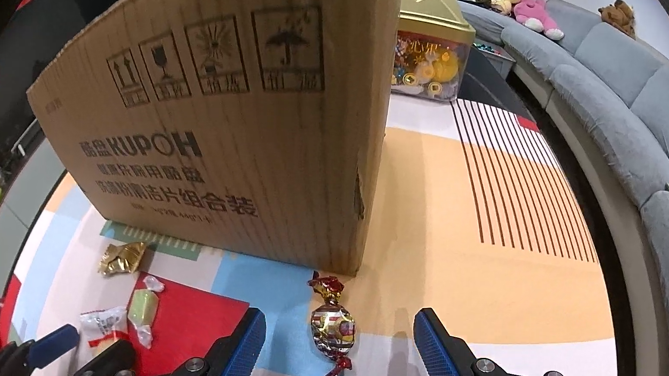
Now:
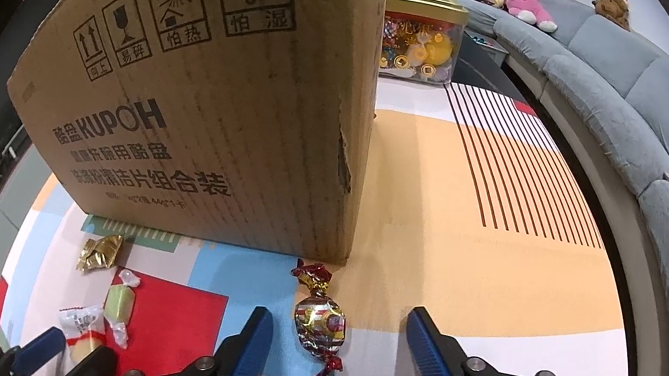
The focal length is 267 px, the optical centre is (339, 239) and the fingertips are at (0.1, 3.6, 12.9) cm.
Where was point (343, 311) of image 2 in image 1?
[353, 318]
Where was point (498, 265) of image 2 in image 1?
[494, 278]
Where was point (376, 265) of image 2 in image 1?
[383, 277]
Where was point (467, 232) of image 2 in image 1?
[466, 248]
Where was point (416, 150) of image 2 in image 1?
[421, 169]
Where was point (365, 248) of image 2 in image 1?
[373, 261]
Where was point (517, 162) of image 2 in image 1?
[517, 179]
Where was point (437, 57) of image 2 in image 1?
[444, 75]
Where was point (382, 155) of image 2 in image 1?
[389, 175]
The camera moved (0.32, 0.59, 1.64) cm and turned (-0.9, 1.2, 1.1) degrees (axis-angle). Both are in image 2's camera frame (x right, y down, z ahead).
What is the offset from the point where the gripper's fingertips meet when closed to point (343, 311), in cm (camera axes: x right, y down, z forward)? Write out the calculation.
Same point in image 1: (353, 318)
Lens distortion: small
Without the rotation = (353, 318) rotated by (0.9, -1.2, -1.1) degrees = (349, 313)
Parallax in x = 349 - 343 = 6 px, too small to triangulate
Estimated depth ≈ 12.3 cm
Right of the camera = (x - centre x) · depth / focal length = (343 - 339) · 12.3 / 267 = 0.2 cm
Down from the camera = (y - centre y) · depth / focal length = (311 - 239) · 12.3 / 267 = 3.3 cm
Offset = (right, down, depth) - fingertips = (0.2, 3.3, 12.3) - (0.1, 3.6, 12.9) = (0.1, -0.3, -0.6) cm
Between the fingers? yes
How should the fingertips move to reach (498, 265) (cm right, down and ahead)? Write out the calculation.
Same point in image 1: (494, 278)
Lens distortion: significant, but it mostly cancels in the depth
Without the rotation = (494, 278) rotated by (0.9, -1.2, -1.1) degrees = (487, 270)
Parallax in x = 487 - 498 = -11 px
Pixels from centre = 487 - 339 = 148 px
Depth = (focal length · move right - pixels from centre · move ahead) / parallax = (267 · 0.32 - 148 · 1.64) / (-11) = (85.44 - 242.72) / (-11) = -157.28 / (-11) = 14.3 cm
Right of the camera ≈ 9.8 cm
Down from the camera ≈ 1.6 cm
Offset = (right, down, depth) - fingertips = (9.8, 1.6, 14.3) - (0.1, 3.6, 12.9) = (9.7, -2.0, 1.4) cm
Between the fingers? no
